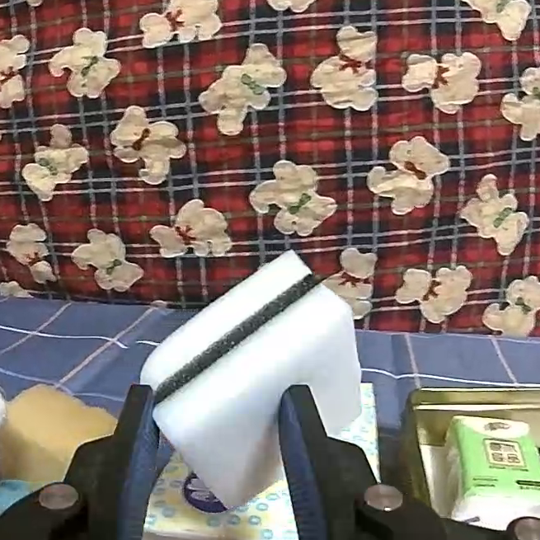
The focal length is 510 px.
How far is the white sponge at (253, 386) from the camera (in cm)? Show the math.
True span: about 5.2 cm
Opposite edges: (171, 446), (352, 314)
Span in pixels = sqrt((352 - 171)^2 + (446 - 314)^2) = 224 px
Depth = focal length * true span / span in pixels = 510 * 5.2 / 224 = 11.8 cm
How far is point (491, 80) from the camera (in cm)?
38.9
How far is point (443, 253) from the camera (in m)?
0.45
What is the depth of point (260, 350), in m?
0.12
